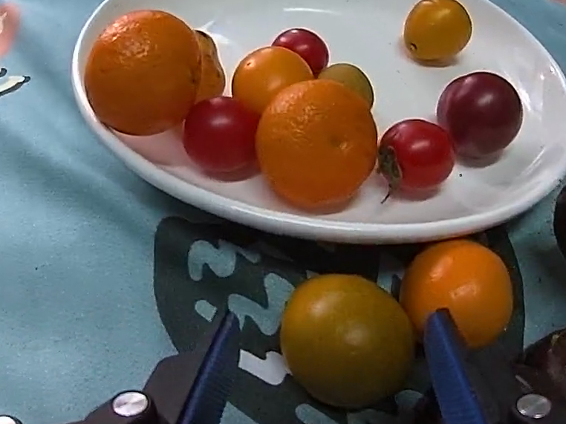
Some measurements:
Prompt: Say the depth of the small orange fruit @ <316, 133>. No need to be exact.
Response: 6 inches

Prompt: Check whether the width of the small orange fruit @ <316, 133> is under 0.7 inches.
Response: no

